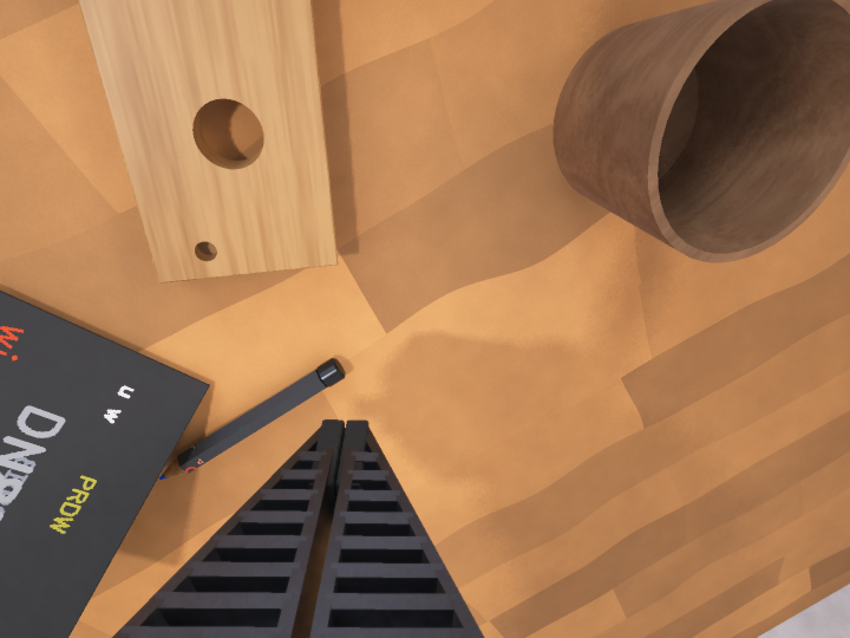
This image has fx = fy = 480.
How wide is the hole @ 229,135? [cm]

About 2.0cm

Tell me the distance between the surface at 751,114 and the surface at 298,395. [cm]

About 20.5cm

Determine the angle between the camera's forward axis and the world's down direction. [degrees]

About 31°

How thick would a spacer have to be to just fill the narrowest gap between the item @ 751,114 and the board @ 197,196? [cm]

About 8.7cm

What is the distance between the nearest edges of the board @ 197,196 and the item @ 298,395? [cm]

About 4.6cm

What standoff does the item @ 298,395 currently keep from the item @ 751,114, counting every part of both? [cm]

About 12.1cm

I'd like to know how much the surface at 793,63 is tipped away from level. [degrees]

About 86°

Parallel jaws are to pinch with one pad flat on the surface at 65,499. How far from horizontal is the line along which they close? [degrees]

About 55°

